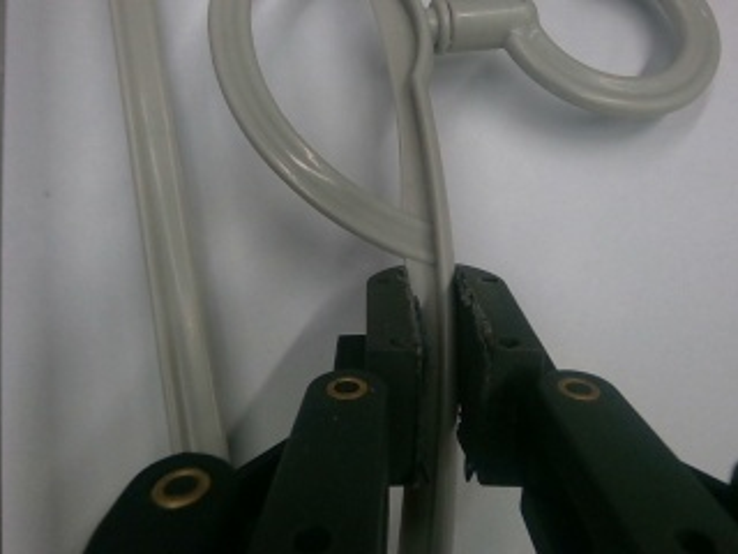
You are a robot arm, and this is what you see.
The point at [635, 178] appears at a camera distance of 136 millimeters.
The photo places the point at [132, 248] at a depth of 130 millimeters.
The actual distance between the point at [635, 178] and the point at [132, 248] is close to 136 millimeters.
